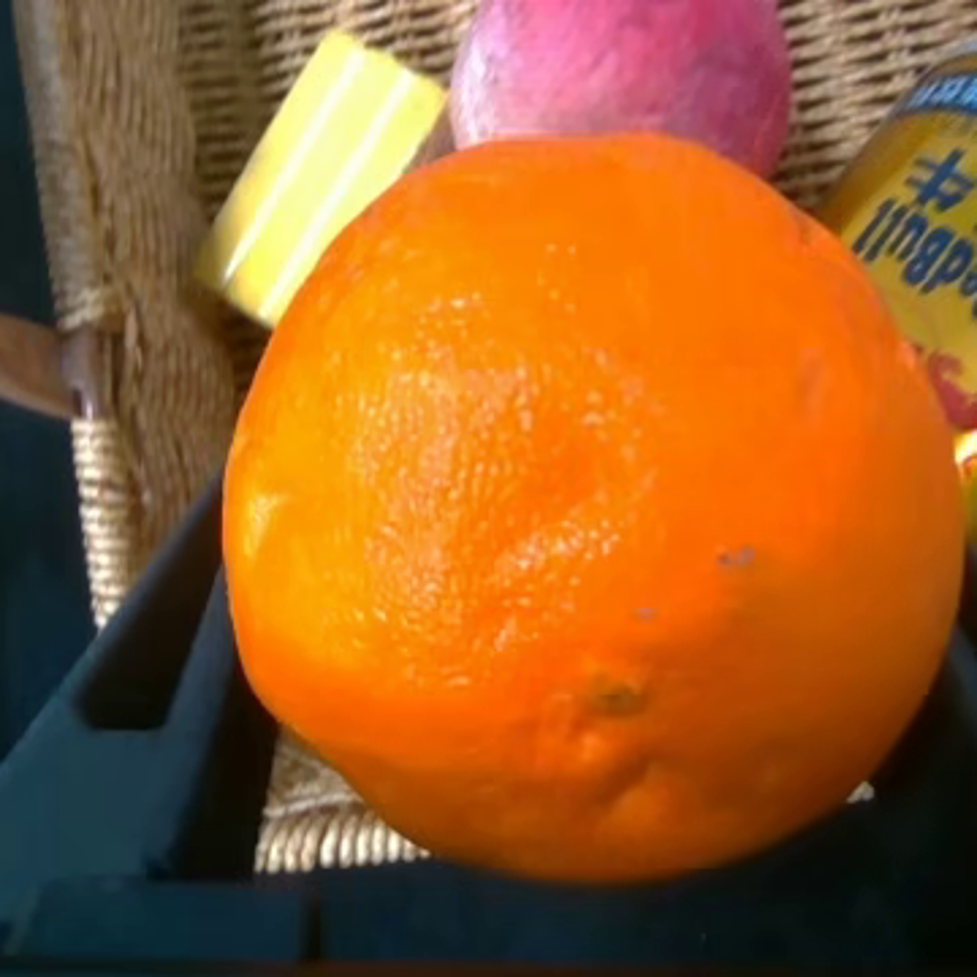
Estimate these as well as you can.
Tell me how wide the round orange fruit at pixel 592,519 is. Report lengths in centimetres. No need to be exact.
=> 6 cm
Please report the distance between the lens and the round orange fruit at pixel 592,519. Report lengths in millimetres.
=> 65 mm
